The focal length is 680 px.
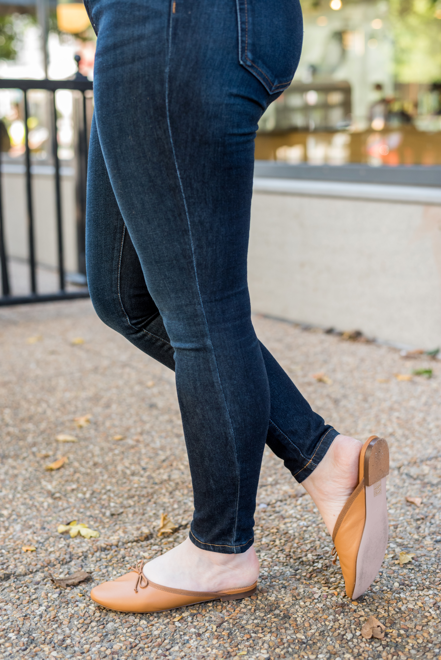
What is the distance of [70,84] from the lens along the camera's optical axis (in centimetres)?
384

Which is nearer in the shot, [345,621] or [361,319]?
[345,621]

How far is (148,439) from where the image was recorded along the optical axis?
247 centimetres

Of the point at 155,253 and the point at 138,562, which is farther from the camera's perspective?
the point at 138,562

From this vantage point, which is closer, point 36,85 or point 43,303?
point 36,85

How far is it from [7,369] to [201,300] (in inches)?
93.6

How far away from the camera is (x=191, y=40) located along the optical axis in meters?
1.08

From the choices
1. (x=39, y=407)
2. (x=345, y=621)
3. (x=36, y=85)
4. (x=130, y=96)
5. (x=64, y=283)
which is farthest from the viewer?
(x=64, y=283)

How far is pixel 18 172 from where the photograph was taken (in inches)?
266

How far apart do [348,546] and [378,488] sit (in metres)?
0.13

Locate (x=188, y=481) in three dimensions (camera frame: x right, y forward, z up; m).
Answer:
(-0.10, 2.13, -0.47)

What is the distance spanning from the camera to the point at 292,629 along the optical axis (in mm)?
1390

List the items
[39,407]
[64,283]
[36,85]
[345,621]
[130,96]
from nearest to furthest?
[130,96], [345,621], [39,407], [36,85], [64,283]

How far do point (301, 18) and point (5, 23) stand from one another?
25.3 ft

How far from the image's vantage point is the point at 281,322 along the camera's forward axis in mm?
4184

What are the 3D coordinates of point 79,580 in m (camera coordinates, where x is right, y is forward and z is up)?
(-0.33, 1.59, -0.59)

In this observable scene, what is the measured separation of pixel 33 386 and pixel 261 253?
177 centimetres

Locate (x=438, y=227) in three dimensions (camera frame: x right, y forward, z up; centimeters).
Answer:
(106, 333, 50)

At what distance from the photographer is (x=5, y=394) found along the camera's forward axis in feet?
9.77

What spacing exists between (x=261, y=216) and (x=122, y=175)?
3.12 metres

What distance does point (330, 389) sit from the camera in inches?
117

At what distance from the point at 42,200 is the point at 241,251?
545cm

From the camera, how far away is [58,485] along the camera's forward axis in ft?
6.95
